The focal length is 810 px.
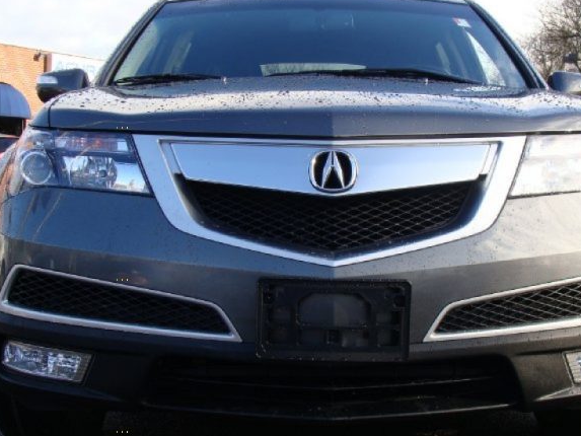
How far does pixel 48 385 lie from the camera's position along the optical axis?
7.06 feet

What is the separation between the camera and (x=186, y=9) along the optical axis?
11.9 ft

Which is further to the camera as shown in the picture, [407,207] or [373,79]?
[373,79]

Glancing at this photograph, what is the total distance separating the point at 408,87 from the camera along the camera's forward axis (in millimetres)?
2543

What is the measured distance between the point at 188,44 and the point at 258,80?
78 cm

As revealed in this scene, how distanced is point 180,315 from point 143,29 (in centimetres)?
186

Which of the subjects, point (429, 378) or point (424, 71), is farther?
point (424, 71)

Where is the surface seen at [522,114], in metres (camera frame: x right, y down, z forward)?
(0.65, -0.29, 2.25)

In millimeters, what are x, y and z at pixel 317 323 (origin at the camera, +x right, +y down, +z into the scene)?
(66, 255, 1951)

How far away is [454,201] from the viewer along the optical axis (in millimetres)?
2083

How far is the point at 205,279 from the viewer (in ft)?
6.52

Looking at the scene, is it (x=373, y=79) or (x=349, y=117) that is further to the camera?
(x=373, y=79)

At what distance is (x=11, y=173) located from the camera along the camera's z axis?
2.37m

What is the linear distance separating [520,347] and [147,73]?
183 centimetres

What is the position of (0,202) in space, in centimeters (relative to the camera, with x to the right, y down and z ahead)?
(-82, -4, 234)

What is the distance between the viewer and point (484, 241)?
202 centimetres

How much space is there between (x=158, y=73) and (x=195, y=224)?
126cm

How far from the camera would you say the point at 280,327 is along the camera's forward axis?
6.44 ft

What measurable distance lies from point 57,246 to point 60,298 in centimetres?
13

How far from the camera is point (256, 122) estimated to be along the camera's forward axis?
6.89 feet

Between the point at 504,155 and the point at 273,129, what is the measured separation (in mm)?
613
